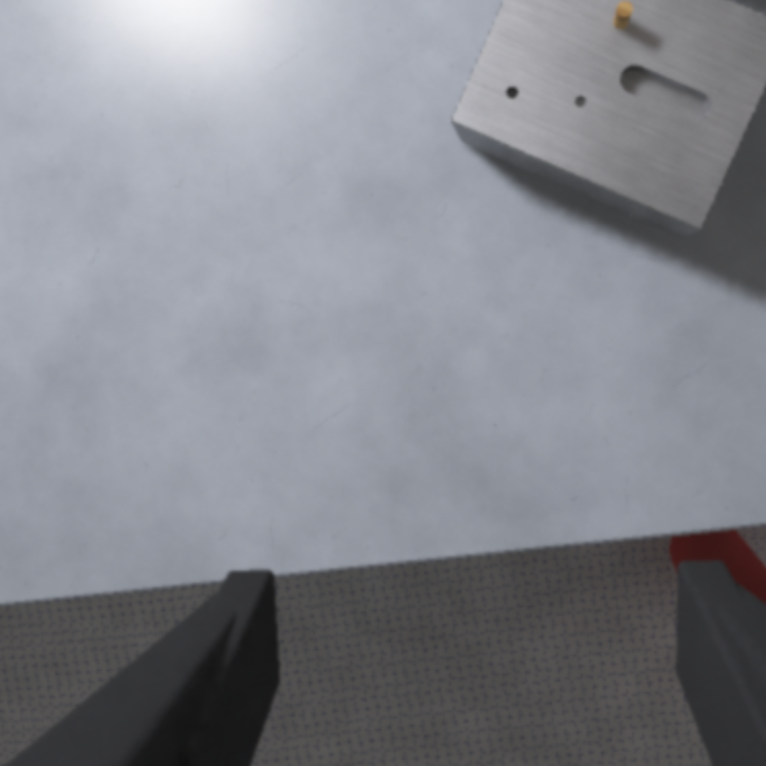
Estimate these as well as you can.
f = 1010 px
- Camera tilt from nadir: 10 deg
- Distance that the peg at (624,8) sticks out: 21 mm
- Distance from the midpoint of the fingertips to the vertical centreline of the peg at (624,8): 167 mm
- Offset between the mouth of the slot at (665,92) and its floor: 11 mm
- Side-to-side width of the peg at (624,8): 7 mm
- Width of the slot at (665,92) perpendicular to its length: 13 mm
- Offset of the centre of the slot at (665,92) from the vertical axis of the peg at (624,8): 36 mm
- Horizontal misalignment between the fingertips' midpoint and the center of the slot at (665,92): 145 mm
